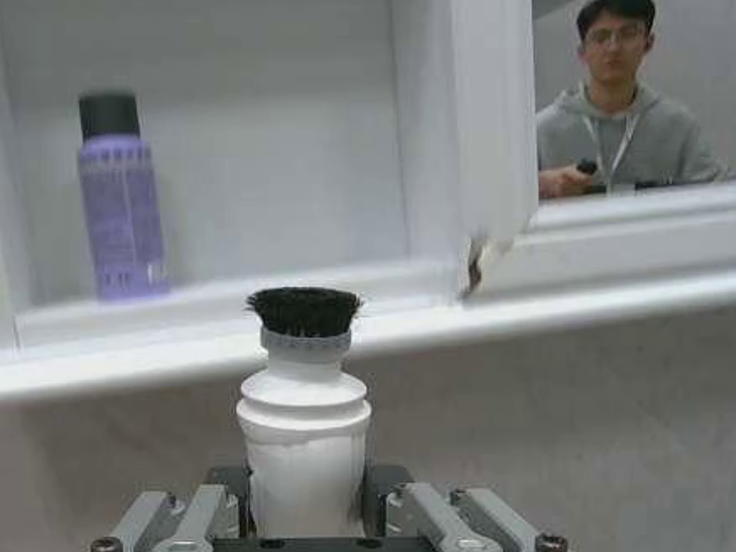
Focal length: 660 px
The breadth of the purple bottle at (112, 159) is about 4.2 centimetres.
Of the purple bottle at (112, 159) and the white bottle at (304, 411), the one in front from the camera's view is the white bottle.
